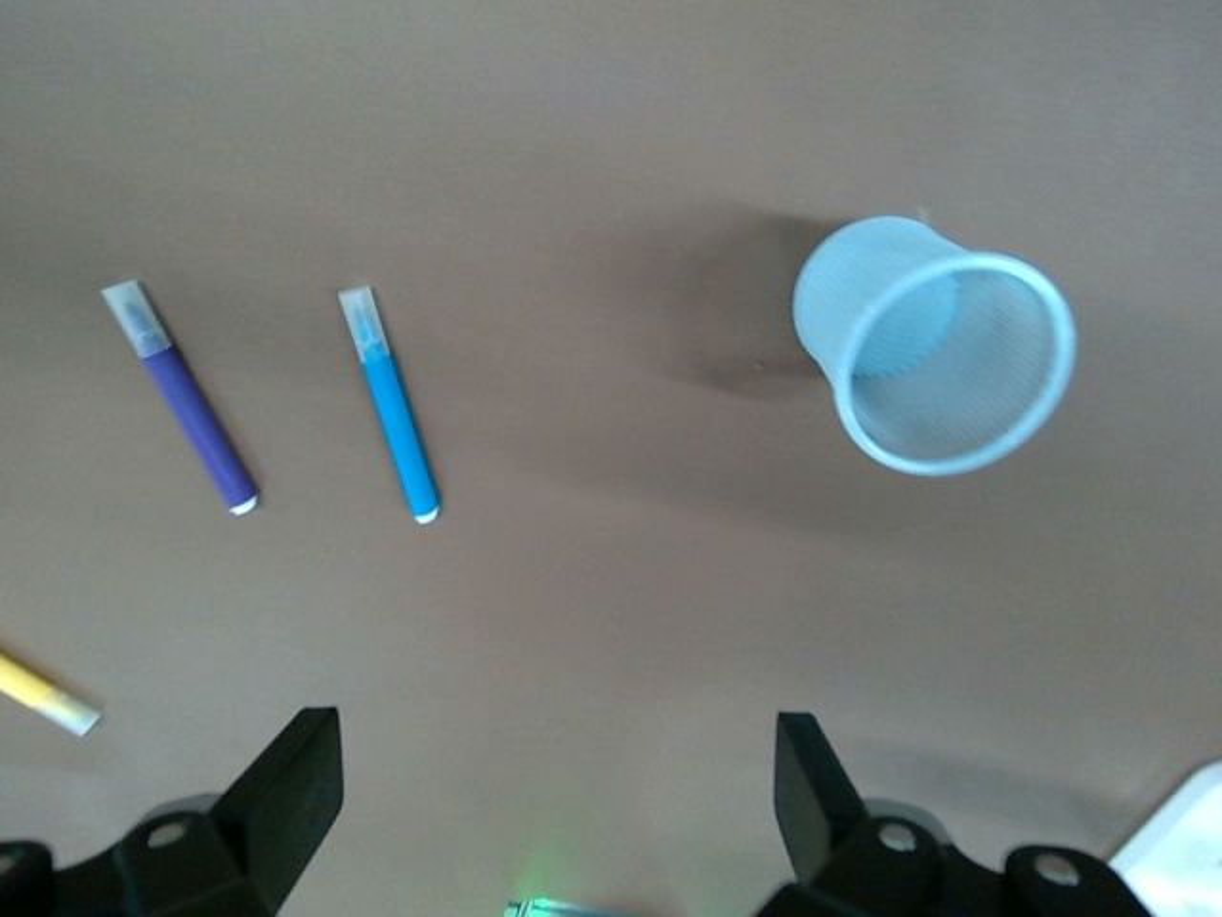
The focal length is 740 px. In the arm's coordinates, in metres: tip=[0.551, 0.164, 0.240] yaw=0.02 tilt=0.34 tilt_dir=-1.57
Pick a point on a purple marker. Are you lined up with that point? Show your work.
Purple marker: pixel (128, 304)
Where the gripper would land: (590, 365)
Offset right in the image ≈ -0.227 m
Offset up in the image ≈ 0.039 m
Image right, in the arm's axes = (cos(yaw), sin(yaw)) = (cos(0.02), sin(0.02)) = (1.000, 0.020)
Image up, in the arm's axes = (-sin(yaw), cos(yaw)) = (-0.020, 1.000)
Move = offset right * image right + offset up * image up = -0.227 * (1.000, 0.020) + 0.039 * (-0.020, 1.000) = (-0.228, 0.034) m
Goal = tip + move = (0.551, 0.164) + (-0.228, 0.034) = (0.323, 0.198) m
Length of the move = sqrt((-0.228)^2 + 0.034^2) = 0.231 m
Lined up (within 0.02 m)? 0.231 >= 0.02, so no
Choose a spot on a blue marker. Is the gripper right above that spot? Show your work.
Blue marker: pixel (388, 392)
Where the gripper would land: (590, 365)
Offset right in the image ≈ -0.104 m
Offset up in the image ≈ -0.010 m
Image right, in the arm's axes = (cos(yaw), sin(yaw)) = (cos(0.02), sin(0.02)) = (1.000, 0.020)
Image up, in the arm's axes = (-sin(yaw), cos(yaw)) = (-0.020, 1.000)
Move = offset right * image right + offset up * image up = -0.104 * (1.000, 0.020) + (-0.010) * (-0.020, 1.000) = (-0.104, -0.012) m
Goal = tip + move = (0.551, 0.164) + (-0.104, -0.012) = (0.447, 0.152) m
Length of the move = sqrt((-0.104)^2 + (-0.012)^2) = 0.105 m
Lined up (within 0.02 m)? 0.105 >= 0.02, so no
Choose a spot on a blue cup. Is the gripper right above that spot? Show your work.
Blue cup: pixel (944, 344)
Where the gripper would land: (590, 365)
Offset right in the image ≈ 0.176 m
Offset up in the image ≈ 0.014 m
Image right, in the arm's axes = (cos(yaw), sin(yaw)) = (cos(0.02), sin(0.02)) = (1.000, 0.020)
Image up, in the arm's axes = (-sin(yaw), cos(yaw)) = (-0.020, 1.000)
Move = offset right * image right + offset up * image up = 0.176 * (1.000, 0.020) + 0.014 * (-0.020, 1.000) = (0.176, 0.018) m
Goal = tip + move = (0.551, 0.164) + (0.176, 0.018) = (0.727, 0.182) m
Length of the move = sqrt(0.176^2 + 0.018^2) = 0.177 m
Lined up (within 0.02 m)? 0.177 >= 0.02, so no
